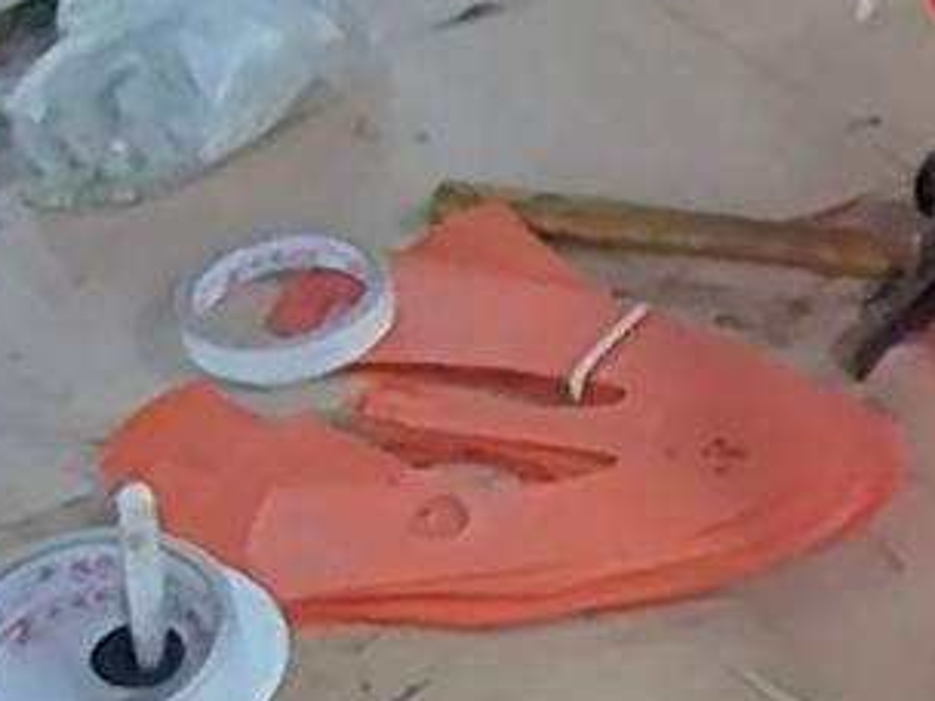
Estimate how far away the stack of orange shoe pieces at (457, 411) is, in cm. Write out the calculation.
Opposite edges: (97, 459), (902, 454)
Physical size ≈ 31.2 cm
Size in pixels = √((902 − 97)² + (459 − 454)²) = 805 px
Focal length ≈ 1970 px
Depth = focal length × physical size ÷ size in pixels = 1970 × 31.2 ÷ 805 = 76.4 cm
